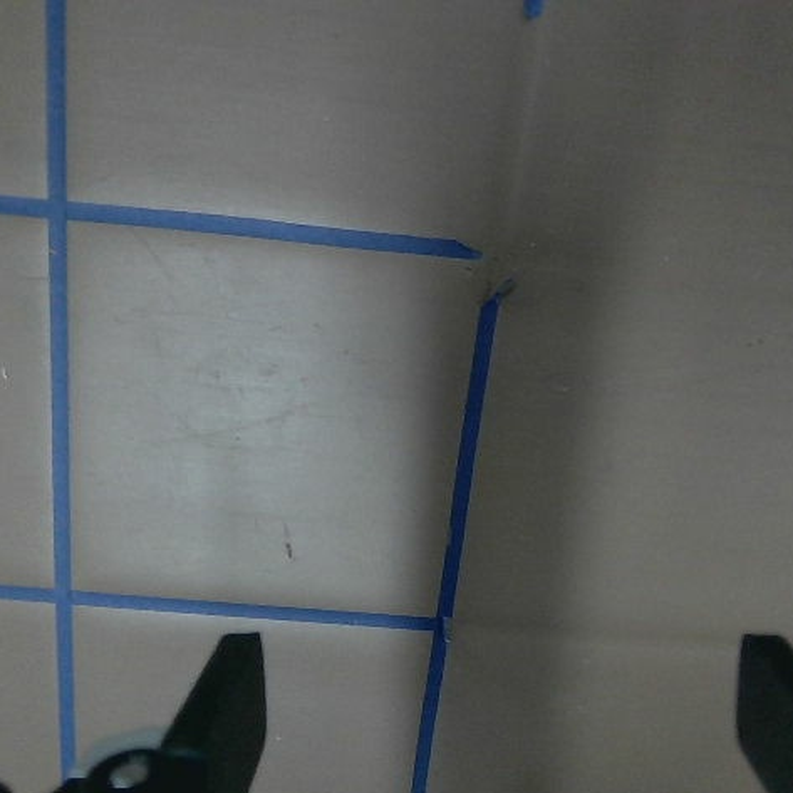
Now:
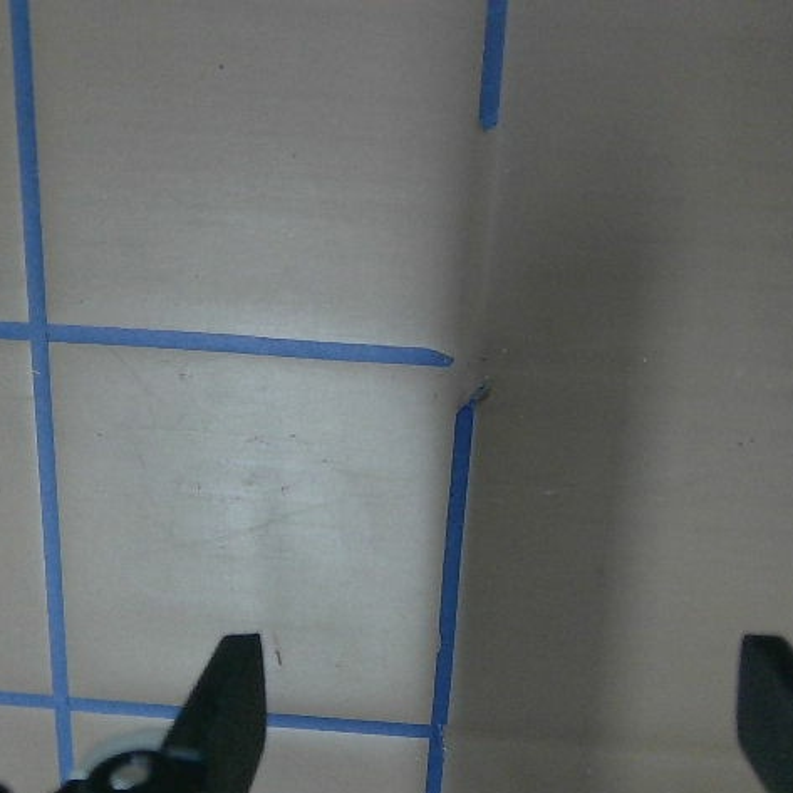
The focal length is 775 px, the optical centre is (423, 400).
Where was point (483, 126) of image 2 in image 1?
[527, 16]
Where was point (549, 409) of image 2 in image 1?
[569, 306]
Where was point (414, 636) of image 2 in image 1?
[427, 531]
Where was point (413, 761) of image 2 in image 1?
[415, 654]
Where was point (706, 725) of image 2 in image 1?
[701, 620]
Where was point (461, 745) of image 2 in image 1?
[467, 640]
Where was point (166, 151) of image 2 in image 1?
[200, 23]
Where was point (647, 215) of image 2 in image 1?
[675, 114]
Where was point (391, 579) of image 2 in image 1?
[407, 473]
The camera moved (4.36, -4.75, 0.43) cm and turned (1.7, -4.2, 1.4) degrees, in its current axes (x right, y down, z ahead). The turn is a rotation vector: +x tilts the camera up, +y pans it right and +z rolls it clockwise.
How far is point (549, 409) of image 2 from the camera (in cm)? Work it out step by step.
In image 1: (569, 306)
Lens distortion: small
Corrected for the turn = (569, 306) rotated by (-1.7, 4.2, -1.4) degrees = (626, 324)
Parallax in y = 324 − 409 = -85 px
Pixels from centre = 324 − 400 = -76 px
Depth = (focal length × move down − pixels from centre × move ahead) / parallax = (775 × (-4.75) − (-76) × 0.43) / (-85) = (-3681.25 − (-32.68)) / (-85) = -3648.57 / (-85) = 42.9 cm
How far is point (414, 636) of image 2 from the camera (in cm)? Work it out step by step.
In image 1: (427, 531)
Lens distortion: small
Corrected for the turn = (427, 531) rotated by (-1.7, 4.2, -1.4) degrees = (488, 554)
Parallax in y = 554 − 636 = -82 px
Pixels from centre = 554 − 400 = 154 px
Depth = (focal length × move down − pixels from centre × move ahead) / parallax = (775 × (-4.75) − 154 × 0.43) / (-82) = (-3681.25 − 66.22) / (-82) = -3747.47 / (-82) = 45.7 cm
